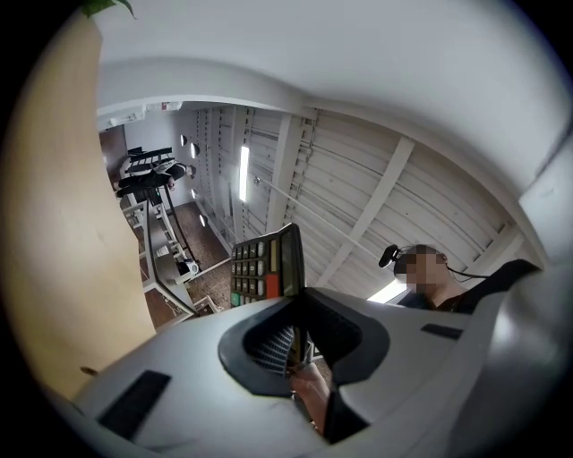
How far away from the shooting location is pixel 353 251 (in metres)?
2.199

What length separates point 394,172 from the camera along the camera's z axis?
117.3cm

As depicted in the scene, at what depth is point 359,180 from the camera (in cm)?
171.5

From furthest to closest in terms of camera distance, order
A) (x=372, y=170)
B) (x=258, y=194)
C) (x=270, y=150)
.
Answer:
(x=258, y=194) → (x=270, y=150) → (x=372, y=170)

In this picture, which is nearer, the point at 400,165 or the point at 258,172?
the point at 400,165

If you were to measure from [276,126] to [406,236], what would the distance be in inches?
112.89

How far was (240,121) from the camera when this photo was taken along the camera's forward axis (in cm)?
262.4

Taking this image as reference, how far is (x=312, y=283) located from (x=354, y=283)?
120.9 cm

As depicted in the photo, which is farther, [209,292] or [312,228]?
[209,292]

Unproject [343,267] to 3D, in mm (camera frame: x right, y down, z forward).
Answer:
(888, 849, 2449)

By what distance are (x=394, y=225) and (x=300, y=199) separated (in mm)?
1654

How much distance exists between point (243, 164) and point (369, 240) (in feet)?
8.503

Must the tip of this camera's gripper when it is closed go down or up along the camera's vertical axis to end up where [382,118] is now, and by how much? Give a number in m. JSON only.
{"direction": "up", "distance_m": 1.056}

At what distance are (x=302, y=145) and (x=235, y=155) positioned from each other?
2047 mm

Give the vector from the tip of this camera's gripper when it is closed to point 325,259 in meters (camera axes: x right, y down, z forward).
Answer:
(0.582, 0.697, 2.610)

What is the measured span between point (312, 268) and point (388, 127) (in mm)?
2942

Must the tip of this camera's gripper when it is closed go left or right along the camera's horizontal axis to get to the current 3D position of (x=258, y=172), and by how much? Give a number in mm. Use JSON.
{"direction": "left", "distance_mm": 934}

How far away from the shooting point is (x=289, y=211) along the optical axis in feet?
9.481

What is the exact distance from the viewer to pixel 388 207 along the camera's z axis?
1581mm

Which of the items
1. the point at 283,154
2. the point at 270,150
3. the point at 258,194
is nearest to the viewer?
the point at 283,154

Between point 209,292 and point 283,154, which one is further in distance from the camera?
point 209,292

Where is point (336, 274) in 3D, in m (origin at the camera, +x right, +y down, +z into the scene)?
(0.803, 1.037, 2.621)

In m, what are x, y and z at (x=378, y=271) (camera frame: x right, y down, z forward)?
(1.355, 0.799, 1.992)

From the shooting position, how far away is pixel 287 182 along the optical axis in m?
2.451

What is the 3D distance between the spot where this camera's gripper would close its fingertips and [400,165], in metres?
1.577

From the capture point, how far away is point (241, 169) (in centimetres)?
246.3

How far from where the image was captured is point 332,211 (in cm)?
218.9
